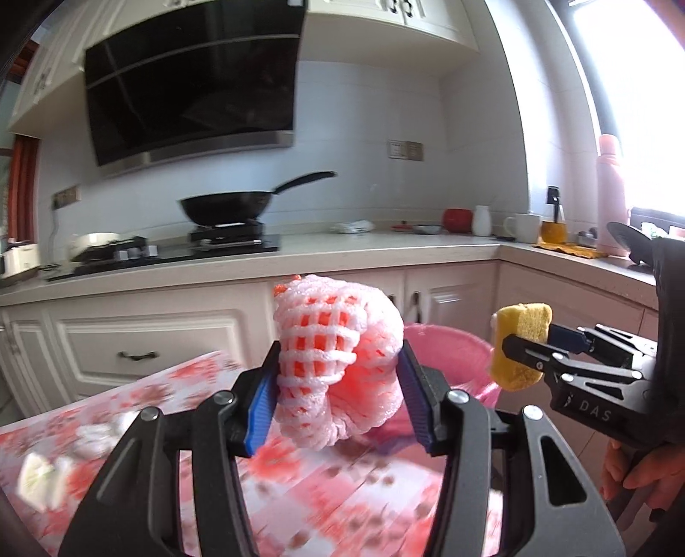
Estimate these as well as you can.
Q1. Could you check which is nearer to the camera, the point at (431,385) or the point at (437,482)?
A1. the point at (431,385)

Q2. From where this photo was taken, how far away is the point at (382,100)? Give it in centimeters.
A2. 100.7cm

Q3. The point at (397,58) is how far from the camera? Give it in centimeters.
A3. 86.6cm

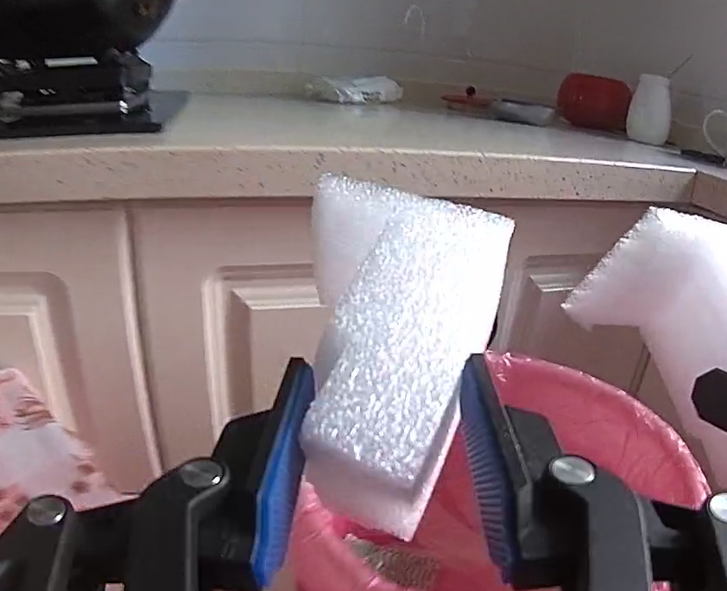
Q4. Could you check which is nearer to the camera, the point at (81,300) or the point at (53,571)?
A4. the point at (53,571)

Q5. From where this photo was taken, how far away is the point at (546,165)? Give it in centimeters.
A5. 44.9cm

Q6. The point at (484,145) is how far from the camera? Give it in centimeters.
A6. 48.0cm

